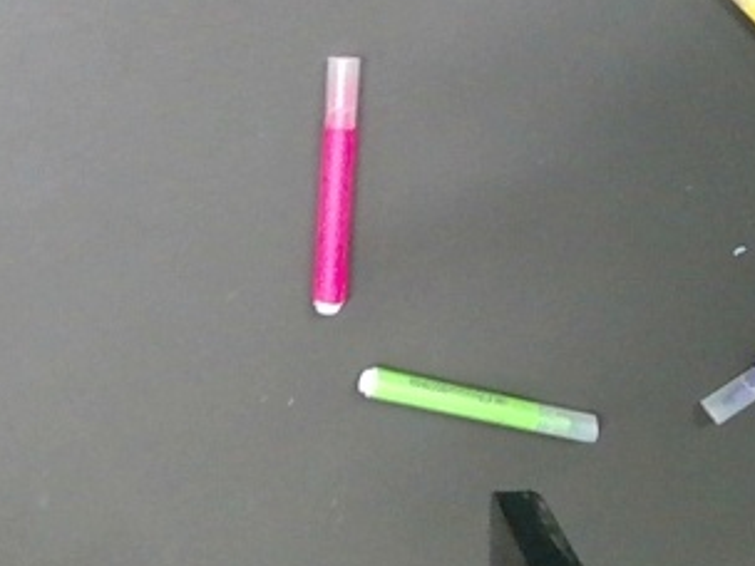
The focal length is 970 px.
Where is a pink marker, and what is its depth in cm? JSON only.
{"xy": [336, 177], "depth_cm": 49.1}
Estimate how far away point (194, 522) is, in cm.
53.6
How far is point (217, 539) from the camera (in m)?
0.539
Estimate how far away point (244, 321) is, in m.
0.513
